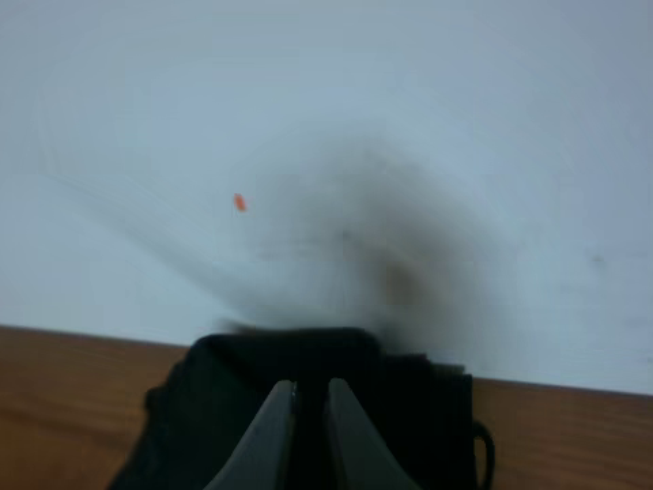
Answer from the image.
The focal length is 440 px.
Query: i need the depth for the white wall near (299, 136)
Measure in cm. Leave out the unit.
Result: 19.7
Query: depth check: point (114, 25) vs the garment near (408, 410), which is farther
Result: garment near (408, 410)
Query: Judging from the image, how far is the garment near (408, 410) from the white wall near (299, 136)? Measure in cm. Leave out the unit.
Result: 17.2
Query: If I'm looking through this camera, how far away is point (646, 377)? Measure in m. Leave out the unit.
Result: 0.277
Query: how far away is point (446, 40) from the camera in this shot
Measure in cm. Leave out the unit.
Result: 15.6
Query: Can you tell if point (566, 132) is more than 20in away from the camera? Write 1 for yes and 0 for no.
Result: 0
